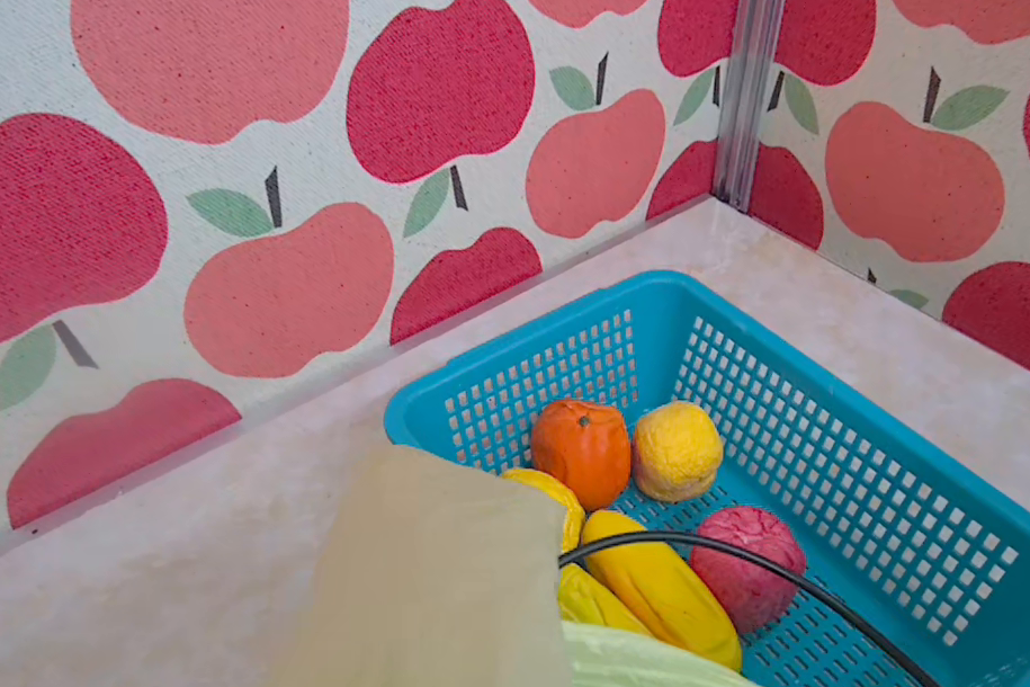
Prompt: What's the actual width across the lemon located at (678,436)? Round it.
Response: About 6 cm

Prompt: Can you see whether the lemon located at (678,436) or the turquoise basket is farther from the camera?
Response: The lemon

